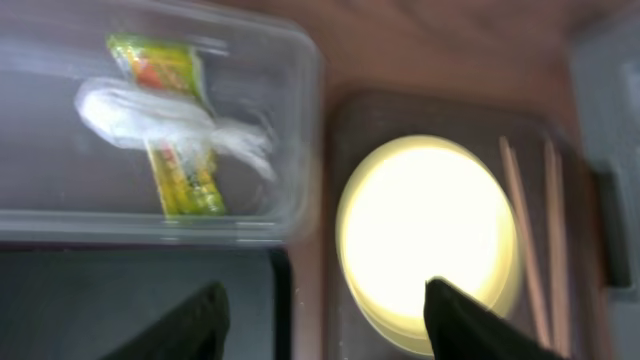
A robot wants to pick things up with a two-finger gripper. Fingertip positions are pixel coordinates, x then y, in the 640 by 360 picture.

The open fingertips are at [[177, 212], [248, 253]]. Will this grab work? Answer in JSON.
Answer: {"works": false, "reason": "slips"}

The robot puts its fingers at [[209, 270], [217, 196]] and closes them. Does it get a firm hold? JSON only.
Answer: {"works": true}

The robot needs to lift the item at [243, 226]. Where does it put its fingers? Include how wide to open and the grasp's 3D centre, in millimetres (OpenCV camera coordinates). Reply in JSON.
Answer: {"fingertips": [[210, 258], [214, 207]], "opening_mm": 40, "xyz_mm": [-87, 41, 257]}

